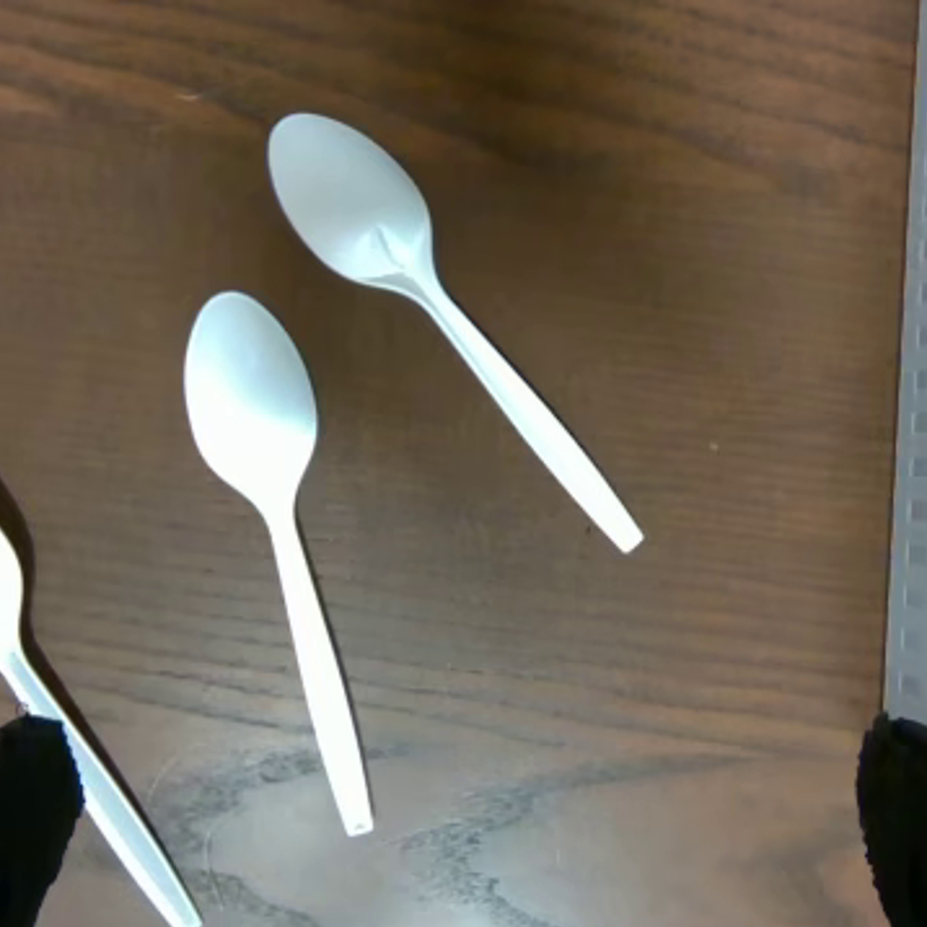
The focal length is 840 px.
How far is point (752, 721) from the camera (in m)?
0.269
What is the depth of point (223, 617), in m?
0.254
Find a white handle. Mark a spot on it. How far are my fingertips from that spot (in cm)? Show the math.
Where the fingertips would meet: at (448, 765), depth ~ 9.5 cm
White handle: at (309, 633), depth ~ 25.6 cm
Ahead = object depth - fingertip depth = 25.6 - 9.5 = 16.1 cm
Right of the fingertips ~ -4.4 cm
Down from the fingertips ~ 1.7 cm
Straight-line distance = sqrt(ahead**2 + right**2 + down**2) = sqrt(16.1**2 + (-4.4)**2 + 1.7**2) = 16.8 cm
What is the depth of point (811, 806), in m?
0.271
